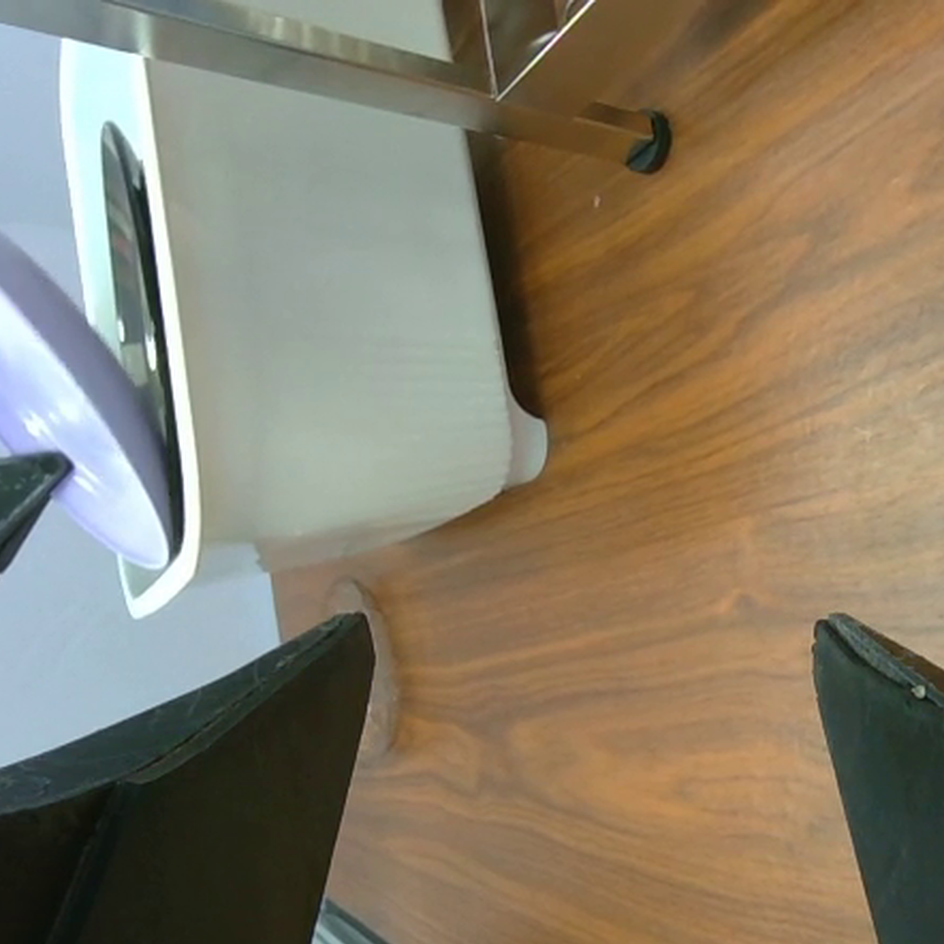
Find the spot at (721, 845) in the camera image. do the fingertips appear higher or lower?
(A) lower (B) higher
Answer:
B
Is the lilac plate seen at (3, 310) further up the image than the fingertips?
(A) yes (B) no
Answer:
A
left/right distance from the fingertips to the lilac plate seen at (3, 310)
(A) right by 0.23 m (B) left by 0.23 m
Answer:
B
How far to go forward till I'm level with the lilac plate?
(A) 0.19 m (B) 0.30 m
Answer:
A
